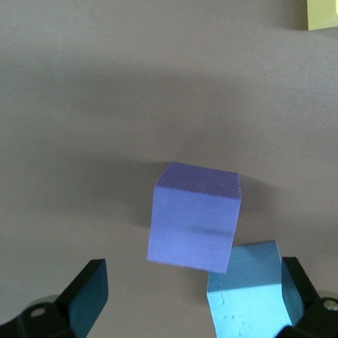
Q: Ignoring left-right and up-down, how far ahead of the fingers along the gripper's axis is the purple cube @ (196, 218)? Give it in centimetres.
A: The purple cube @ (196, 218): 4.4 centimetres.
